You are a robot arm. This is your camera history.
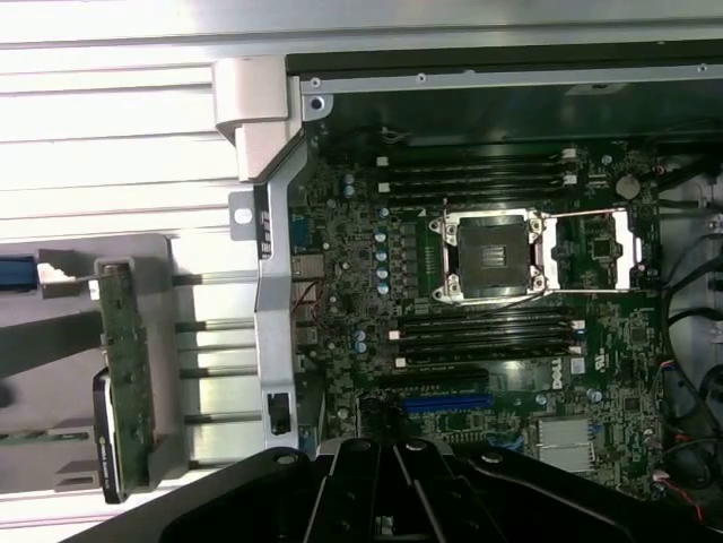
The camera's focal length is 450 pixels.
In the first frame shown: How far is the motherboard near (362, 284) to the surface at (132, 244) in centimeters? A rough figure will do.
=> About 19 cm.
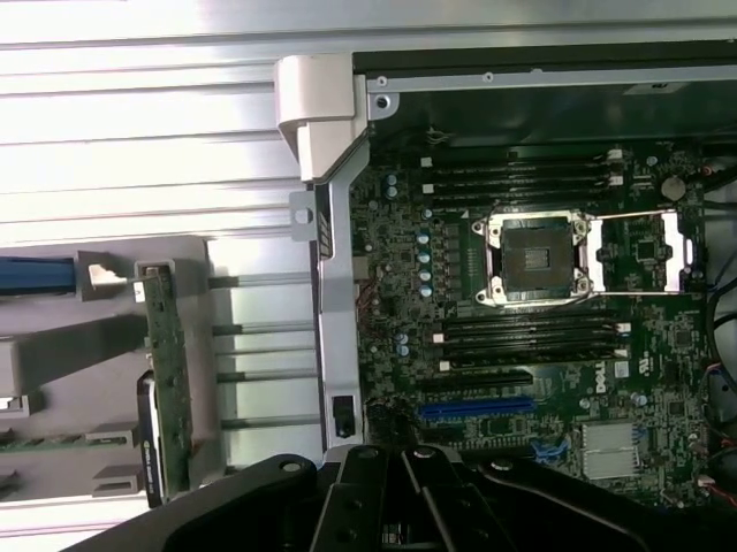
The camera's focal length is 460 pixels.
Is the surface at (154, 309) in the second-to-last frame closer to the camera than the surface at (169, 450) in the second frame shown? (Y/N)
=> N.
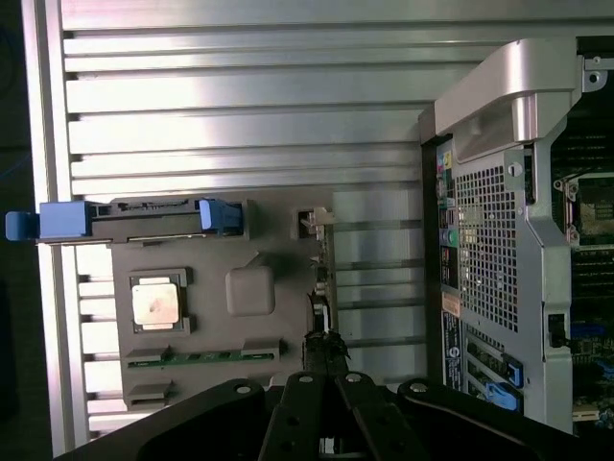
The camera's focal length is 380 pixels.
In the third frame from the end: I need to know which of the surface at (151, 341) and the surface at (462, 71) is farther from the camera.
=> The surface at (151, 341).
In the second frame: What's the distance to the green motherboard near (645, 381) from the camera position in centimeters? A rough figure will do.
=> About 37 cm.
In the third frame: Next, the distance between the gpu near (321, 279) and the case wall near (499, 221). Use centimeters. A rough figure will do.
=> About 14 cm.
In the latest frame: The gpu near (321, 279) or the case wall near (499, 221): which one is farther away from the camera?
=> The gpu.
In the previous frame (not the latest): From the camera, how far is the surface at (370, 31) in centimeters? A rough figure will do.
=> About 37 cm.
